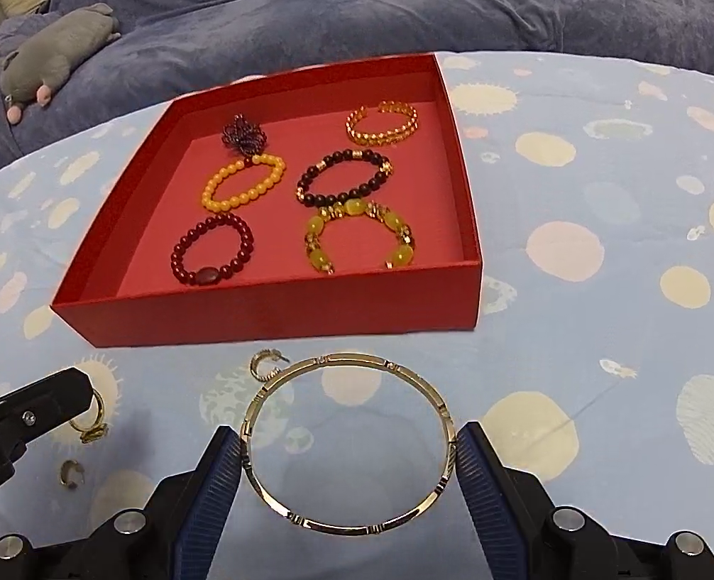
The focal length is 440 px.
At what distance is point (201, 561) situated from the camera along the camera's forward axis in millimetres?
75

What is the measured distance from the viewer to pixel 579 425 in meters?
0.17

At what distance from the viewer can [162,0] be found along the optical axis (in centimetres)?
109.3

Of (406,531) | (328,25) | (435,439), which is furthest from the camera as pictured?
(328,25)

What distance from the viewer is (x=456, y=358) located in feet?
0.68

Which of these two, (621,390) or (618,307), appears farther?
(618,307)

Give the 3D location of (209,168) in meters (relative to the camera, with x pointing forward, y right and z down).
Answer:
(0.352, -0.125, -0.105)

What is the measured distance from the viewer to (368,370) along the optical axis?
0.694 feet

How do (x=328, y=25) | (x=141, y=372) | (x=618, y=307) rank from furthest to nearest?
(x=328, y=25) > (x=141, y=372) > (x=618, y=307)

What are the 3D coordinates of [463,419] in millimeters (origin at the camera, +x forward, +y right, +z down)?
(187, 48, 57)

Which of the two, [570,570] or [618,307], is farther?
[618,307]

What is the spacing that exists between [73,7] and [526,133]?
1666 millimetres

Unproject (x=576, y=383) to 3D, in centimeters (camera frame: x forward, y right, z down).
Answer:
(18.6, 10.4, 4.2)

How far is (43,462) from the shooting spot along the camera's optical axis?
205mm

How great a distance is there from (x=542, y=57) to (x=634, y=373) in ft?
1.23

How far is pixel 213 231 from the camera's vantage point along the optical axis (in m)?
0.30

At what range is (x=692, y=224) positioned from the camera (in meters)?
0.23

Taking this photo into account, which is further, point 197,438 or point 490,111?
point 490,111

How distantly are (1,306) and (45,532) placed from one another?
0.24 metres

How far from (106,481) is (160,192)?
0.777 ft

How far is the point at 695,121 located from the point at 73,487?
1.871 feet

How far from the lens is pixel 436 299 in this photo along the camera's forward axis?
0.20 m

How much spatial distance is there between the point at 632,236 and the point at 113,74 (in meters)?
1.08
